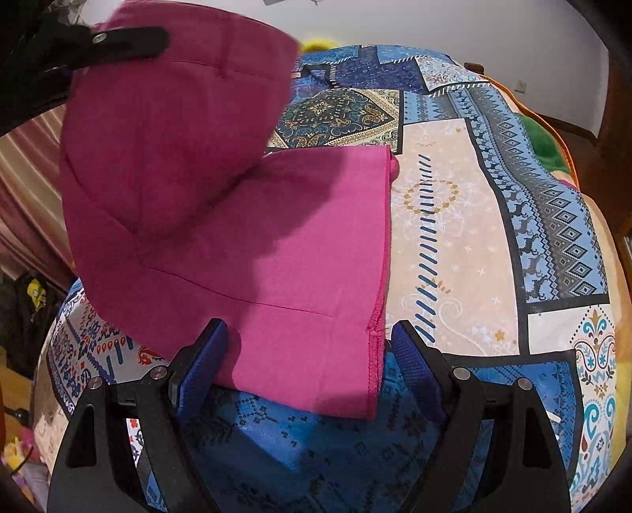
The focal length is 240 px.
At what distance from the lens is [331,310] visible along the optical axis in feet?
0.394

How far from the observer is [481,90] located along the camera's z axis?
24.4 centimetres

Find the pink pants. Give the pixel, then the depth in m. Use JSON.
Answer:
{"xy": [308, 245], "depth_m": 0.150}

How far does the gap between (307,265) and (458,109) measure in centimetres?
34.5

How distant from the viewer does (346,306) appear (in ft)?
0.397

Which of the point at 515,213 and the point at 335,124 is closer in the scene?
the point at 515,213

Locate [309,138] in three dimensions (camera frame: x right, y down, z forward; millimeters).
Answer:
(1, -162, 292)

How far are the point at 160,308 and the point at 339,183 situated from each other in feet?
0.495

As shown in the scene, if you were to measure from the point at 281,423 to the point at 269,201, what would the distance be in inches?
5.81

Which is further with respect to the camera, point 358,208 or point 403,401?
point 358,208

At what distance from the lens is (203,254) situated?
0.485 ft

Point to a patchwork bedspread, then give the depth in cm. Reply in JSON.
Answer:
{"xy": [474, 236], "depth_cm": 14.8}

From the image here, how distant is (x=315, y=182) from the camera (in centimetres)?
18.4

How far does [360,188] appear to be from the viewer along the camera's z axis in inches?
6.88

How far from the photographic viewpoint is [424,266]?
15.9cm

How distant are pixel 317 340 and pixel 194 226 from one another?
121mm

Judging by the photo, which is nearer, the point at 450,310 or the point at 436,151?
the point at 450,310

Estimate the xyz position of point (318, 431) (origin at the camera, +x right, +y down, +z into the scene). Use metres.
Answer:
(0.004, 0.070, 0.083)

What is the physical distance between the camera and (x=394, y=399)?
0.095 meters
